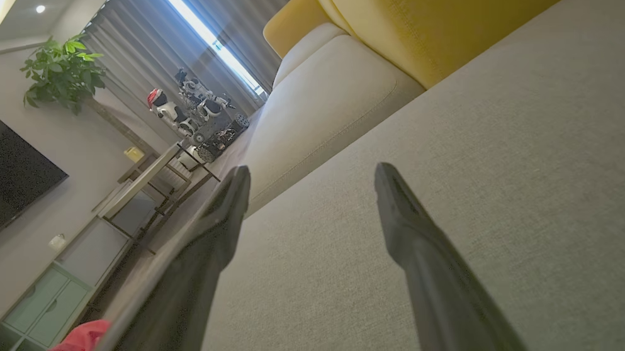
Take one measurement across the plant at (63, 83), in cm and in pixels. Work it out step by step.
Physical size ≈ 62.8 cm
Edge pixels: (60, 44), (65, 107)
Apparent size = √((65 − 60)² + (107 − 44)²) = 63 px
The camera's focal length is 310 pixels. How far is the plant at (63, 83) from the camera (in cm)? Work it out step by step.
Distance = focal length × physical size / apparent size = 310 × 62.8 / 63 = 309.0 cm
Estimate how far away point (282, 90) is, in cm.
137.8
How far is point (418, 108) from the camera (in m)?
0.422
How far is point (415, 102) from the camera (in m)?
0.455
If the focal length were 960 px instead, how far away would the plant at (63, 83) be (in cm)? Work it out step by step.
Distance = focal length × physical size / apparent size = 960 × 62.8 / 63 = 957.0 cm
